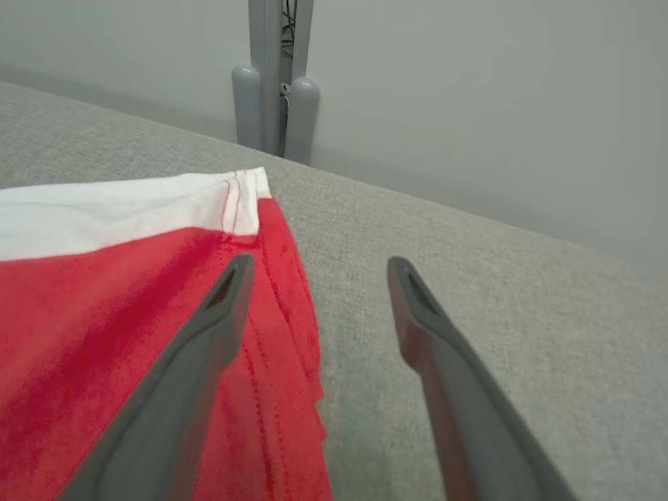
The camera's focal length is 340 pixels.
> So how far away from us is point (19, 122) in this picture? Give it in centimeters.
18.1
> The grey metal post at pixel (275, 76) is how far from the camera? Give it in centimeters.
42.0
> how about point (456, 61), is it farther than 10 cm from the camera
yep
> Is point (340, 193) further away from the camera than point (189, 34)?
nope
